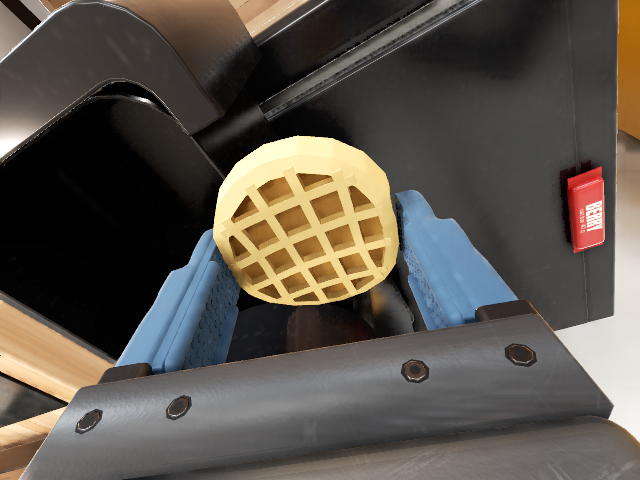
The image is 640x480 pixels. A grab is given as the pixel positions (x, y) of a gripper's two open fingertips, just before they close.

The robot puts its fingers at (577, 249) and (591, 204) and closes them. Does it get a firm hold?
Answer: No

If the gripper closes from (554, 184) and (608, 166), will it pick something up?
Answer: No

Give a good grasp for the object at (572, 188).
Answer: [[557, 220], [607, 203]]

